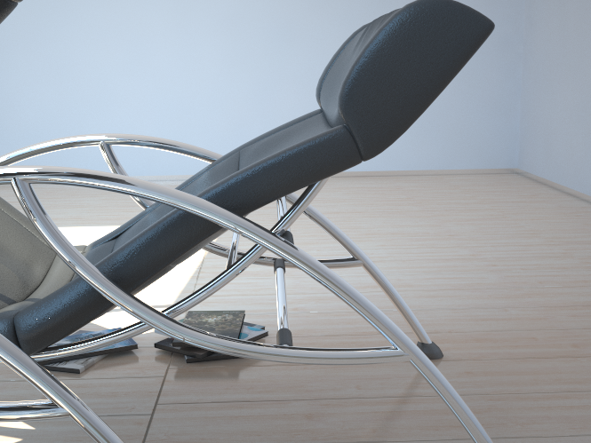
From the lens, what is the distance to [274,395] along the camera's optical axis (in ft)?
6.72

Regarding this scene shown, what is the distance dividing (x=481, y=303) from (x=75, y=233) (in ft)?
7.68

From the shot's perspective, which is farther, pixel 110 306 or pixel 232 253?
pixel 232 253

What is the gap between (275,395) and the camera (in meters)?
2.05

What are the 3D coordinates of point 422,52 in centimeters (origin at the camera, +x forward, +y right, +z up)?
(142, 23, 30)

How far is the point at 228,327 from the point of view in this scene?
243 cm

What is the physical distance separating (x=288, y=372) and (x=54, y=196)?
3.78 metres

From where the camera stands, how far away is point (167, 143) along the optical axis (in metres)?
2.16

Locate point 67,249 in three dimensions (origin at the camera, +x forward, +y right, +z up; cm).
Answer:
(144, -42, -5)

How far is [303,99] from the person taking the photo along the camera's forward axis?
6.22 meters

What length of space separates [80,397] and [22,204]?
81cm

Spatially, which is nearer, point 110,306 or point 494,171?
point 110,306

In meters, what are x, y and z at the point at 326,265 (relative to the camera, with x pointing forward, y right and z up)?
(2.24, 0.09, -0.12)

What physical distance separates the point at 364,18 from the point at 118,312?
398 cm

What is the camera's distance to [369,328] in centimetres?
258

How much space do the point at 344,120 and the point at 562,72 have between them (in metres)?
4.37

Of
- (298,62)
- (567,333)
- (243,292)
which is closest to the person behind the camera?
(567,333)

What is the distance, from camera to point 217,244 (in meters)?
2.23

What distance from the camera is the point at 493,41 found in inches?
244

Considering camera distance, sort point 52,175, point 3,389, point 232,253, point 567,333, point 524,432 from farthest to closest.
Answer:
1. point 567,333
2. point 3,389
3. point 524,432
4. point 232,253
5. point 52,175

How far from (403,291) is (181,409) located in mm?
1270

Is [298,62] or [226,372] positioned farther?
[298,62]

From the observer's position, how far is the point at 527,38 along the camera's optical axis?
6100 millimetres
